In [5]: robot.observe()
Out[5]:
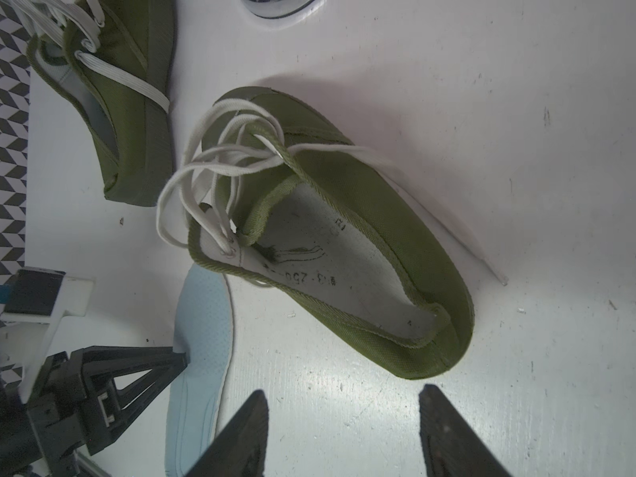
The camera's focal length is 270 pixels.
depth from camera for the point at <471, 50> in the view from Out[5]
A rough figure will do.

18 centimetres

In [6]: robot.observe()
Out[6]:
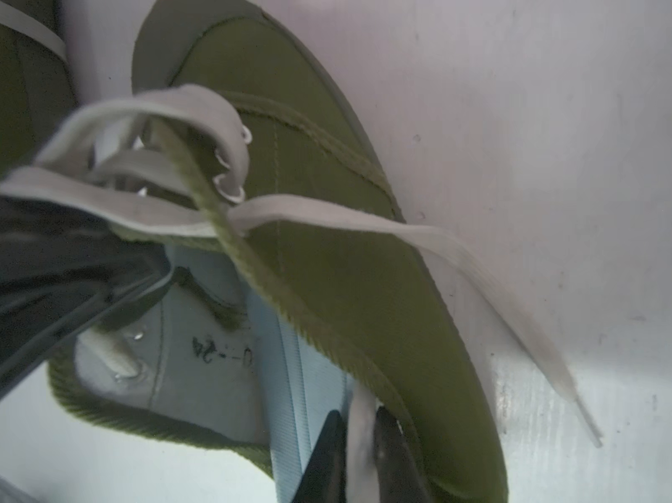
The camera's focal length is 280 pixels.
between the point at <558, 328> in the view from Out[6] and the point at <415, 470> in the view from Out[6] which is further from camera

the point at <558, 328> in the view from Out[6]

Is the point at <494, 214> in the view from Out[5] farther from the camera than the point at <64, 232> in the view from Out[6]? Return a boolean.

true

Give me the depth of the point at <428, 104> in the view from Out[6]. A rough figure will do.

12 centimetres

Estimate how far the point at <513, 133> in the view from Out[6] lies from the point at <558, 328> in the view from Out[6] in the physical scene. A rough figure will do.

8 centimetres

